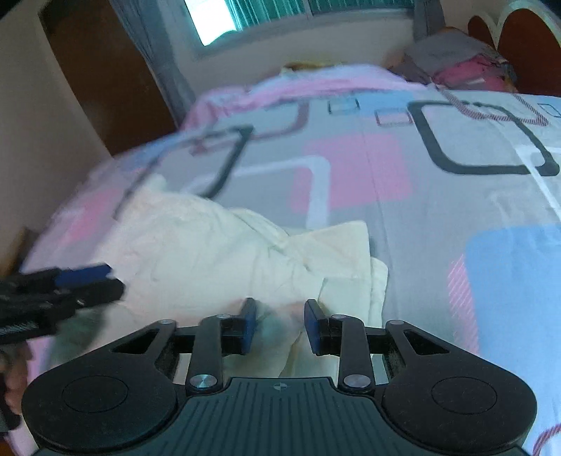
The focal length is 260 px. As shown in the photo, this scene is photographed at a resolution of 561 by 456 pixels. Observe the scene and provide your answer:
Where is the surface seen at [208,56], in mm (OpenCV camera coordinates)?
(-518, -1309, 1447)

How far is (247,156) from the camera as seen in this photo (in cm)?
38.6

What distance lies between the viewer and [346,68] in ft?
2.177

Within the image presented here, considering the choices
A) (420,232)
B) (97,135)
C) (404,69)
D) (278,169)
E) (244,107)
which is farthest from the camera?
(97,135)

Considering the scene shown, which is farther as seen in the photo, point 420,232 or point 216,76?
point 216,76

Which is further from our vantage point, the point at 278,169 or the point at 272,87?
the point at 272,87

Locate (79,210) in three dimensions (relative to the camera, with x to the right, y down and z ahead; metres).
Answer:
(-0.497, -0.080, 0.497)

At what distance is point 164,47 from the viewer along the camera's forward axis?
4.177 ft

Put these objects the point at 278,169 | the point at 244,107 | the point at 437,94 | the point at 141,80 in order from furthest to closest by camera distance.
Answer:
the point at 141,80
the point at 244,107
the point at 437,94
the point at 278,169

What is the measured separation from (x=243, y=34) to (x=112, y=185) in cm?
151.1

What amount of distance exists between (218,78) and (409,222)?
186.9 centimetres

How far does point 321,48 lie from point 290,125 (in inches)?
58.87

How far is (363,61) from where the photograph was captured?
1.419m

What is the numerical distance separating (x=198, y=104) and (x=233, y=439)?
4.176 feet

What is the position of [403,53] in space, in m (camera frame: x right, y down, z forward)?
(0.843, -1.312, 1.323)

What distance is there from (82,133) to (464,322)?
8.860 ft

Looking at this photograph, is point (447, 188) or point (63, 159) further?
point (63, 159)

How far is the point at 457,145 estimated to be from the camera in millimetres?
272

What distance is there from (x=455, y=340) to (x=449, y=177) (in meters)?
0.182

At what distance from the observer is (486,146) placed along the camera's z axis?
0.257 metres

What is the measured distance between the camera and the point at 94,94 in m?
1.521

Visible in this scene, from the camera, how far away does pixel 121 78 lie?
145.6 cm

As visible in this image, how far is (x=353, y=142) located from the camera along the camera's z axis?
1.096ft
